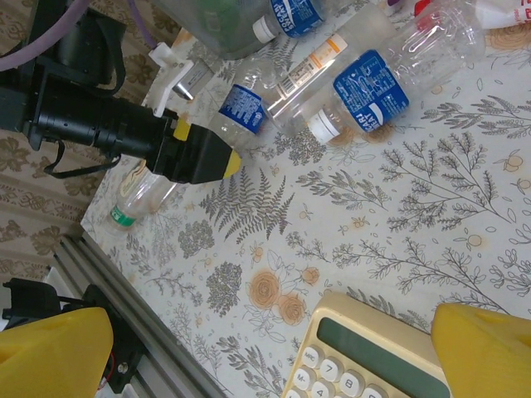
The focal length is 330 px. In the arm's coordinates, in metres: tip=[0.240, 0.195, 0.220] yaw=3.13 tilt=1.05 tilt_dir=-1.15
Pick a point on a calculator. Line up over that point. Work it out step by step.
Calculator: at (358, 351)
Where the gripper would land: (422, 343)
Error right in the image ≈ -0.048 m
Error up in the image ≈ -0.005 m
Image right, in the arm's axes = (cos(yaw), sin(yaw)) = (cos(3.13), sin(3.13)) = (-1.000, 0.012)
Image up, in the arm's axes = (-sin(yaw), cos(yaw)) = (-0.012, -1.000)
Move = error right × image right + error up × image up = -0.048 × (-1.000, 0.012) + (-0.005) × (-0.012, -1.000) = (0.048, 0.004) m
Target = tip + move = (0.240, 0.195) + (0.048, 0.004) = (0.288, 0.199) m
Distance to move = √(0.048² + 0.004²) = 0.048 m
Lined up already (within 0.02 m)? 0.048 ≥ 0.02, so no
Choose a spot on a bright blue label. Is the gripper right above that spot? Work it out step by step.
Bright blue label: at (373, 97)
Where the gripper would land: (422, 343)
Error right in the image ≈ 0.011 m (measured in the arm's xy plane; from this camera angle, the point appears left of the landing spot)
Error up in the image ≈ 0.196 m
Image right, in the arm's axes = (cos(yaw), sin(yaw)) = (cos(3.13), sin(3.13)) = (-1.000, 0.012)
Image up, in the arm's axes = (-sin(yaw), cos(yaw)) = (-0.012, -1.000)
Move = error right × image right + error up × image up = 0.011 × (-1.000, 0.012) + 0.196 × (-0.012, -1.000) = (-0.013, -0.196) m
Target = tip + move = (0.240, 0.195) + (-0.013, -0.196) = (0.227, -0.001) m
Distance to move = √((-0.013)² + (-0.196)²) = 0.196 m
Lined up (within 0.02 m)? 0.196 ≥ 0.02, so no
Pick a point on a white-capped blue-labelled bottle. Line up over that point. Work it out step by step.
White-capped blue-labelled bottle: at (443, 41)
Where the gripper would land: (422, 343)
Error right in the image ≈ 0.076 m
Error up in the image ≈ 0.263 m
Image right, in the arm's axes = (cos(yaw), sin(yaw)) = (cos(3.13), sin(3.13)) = (-1.000, 0.012)
Image up, in the arm's axes = (-sin(yaw), cos(yaw)) = (-0.012, -1.000)
Move = error right × image right + error up × image up = 0.076 × (-1.000, 0.012) + 0.263 × (-0.012, -1.000) = (-0.079, -0.262) m
Target = tip + move = (0.240, 0.195) + (-0.079, -0.262) = (0.161, -0.067) m
Distance to move = √((-0.079)² + (-0.262)²) = 0.274 m
Lined up already (within 0.02 m)? 0.274 ≥ 0.02, so no
